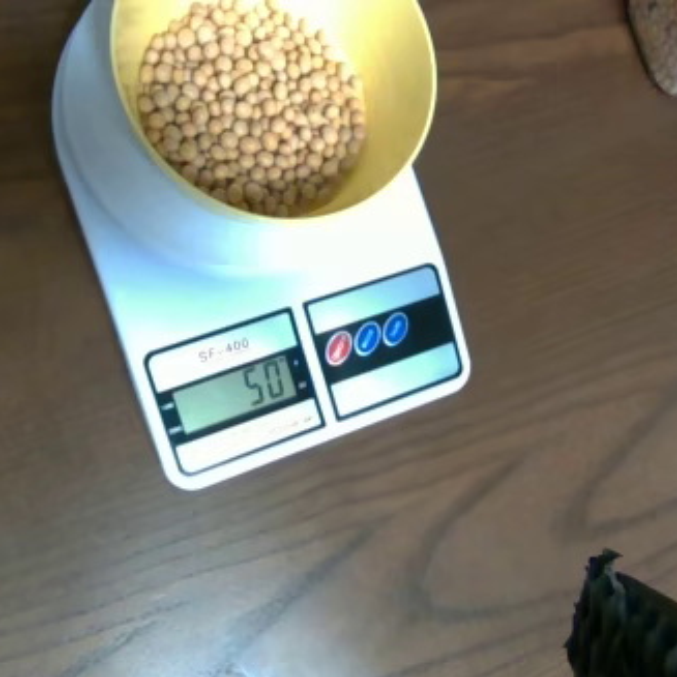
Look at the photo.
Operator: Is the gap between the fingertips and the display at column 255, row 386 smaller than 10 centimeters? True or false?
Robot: false
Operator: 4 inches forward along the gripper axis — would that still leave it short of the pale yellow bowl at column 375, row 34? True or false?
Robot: true
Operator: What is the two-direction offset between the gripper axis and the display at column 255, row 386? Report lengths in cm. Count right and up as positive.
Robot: (-0.4, -6.1)
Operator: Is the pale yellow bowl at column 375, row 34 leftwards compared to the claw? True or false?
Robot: false
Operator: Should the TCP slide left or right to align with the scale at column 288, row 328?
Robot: right
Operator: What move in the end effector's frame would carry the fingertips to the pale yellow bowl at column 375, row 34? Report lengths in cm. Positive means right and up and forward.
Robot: (4.5, 7.6, 22.9)
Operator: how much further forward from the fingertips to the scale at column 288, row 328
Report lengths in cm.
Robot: 20.2
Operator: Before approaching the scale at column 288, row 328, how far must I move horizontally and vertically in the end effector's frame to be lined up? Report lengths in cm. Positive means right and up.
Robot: (1.1, -4.0)
